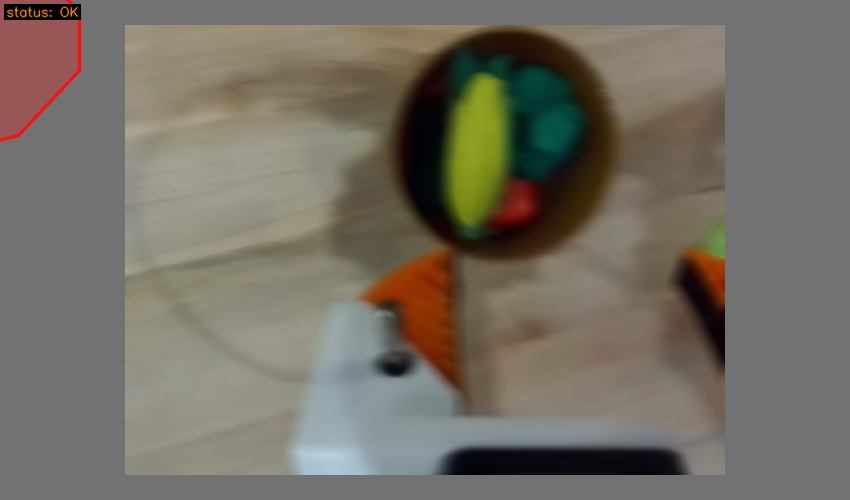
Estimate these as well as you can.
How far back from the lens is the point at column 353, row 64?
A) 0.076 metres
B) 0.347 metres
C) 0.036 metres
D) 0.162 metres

B)

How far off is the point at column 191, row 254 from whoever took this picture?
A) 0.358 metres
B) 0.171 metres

A)

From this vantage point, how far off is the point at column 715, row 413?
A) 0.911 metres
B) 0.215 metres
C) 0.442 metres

C)

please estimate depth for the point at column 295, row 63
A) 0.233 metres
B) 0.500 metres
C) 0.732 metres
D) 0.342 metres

D)

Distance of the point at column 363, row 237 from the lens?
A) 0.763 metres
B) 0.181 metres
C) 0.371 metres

C)

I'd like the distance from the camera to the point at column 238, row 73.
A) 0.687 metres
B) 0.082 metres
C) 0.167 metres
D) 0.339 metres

D)

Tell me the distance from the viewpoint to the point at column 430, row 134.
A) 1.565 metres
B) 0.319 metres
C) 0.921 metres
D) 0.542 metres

B)

